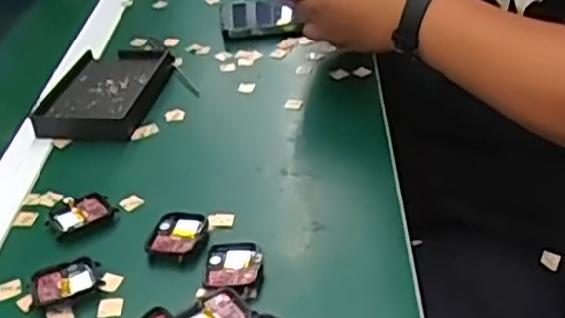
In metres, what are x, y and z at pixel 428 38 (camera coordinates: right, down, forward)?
(0.122, -0.101, 0.584)

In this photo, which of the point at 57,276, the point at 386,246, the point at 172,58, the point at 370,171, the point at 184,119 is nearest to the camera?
the point at 57,276

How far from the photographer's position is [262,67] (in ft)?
2.422

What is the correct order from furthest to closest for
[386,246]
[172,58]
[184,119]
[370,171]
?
[172,58] > [184,119] > [370,171] > [386,246]

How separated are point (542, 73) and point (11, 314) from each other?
0.413 m

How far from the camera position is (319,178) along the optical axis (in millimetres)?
573

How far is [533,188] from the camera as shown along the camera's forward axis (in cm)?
68.4

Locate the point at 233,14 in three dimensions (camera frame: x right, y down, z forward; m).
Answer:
(-0.059, -0.176, 0.859)

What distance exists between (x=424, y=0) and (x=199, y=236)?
0.928ft

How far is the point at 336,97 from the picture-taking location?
0.686 meters

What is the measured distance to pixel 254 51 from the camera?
75.8cm

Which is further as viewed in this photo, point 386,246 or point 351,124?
point 351,124

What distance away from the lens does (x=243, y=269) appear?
0.471 metres

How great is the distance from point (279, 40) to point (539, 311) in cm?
39.1

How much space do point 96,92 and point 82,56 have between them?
7.4 cm

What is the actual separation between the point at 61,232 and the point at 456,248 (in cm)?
37.1

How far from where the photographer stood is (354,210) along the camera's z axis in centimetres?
55.2

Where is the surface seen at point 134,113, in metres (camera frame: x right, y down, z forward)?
(-0.134, -0.042, 0.644)

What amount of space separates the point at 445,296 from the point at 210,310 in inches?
9.87

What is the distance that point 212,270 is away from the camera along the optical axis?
47.6 cm

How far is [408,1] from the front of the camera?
0.604 metres

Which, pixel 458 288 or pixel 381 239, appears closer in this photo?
pixel 381 239

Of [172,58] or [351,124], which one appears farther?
[172,58]
